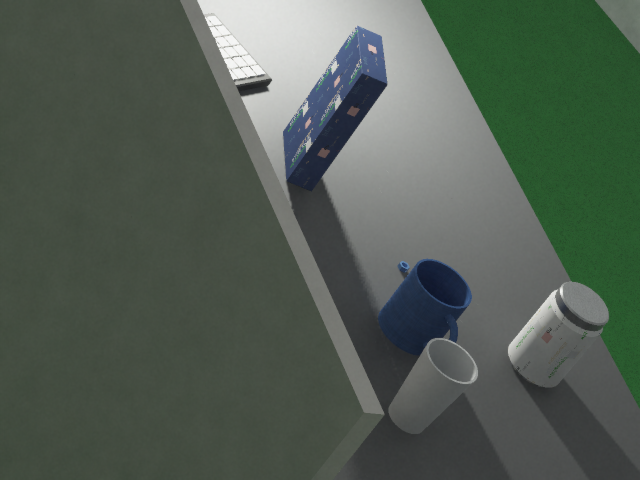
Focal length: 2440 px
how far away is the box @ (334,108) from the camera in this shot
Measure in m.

The camera is 3.03 metres from the box @ (334,108).

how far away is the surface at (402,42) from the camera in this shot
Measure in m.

The camera is 3.50 metres from the surface at (402,42).

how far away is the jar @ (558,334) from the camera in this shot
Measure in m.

The camera is 3.00 metres from the jar @ (558,334).

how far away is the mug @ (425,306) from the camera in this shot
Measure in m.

The camera is 2.92 metres from the mug @ (425,306).

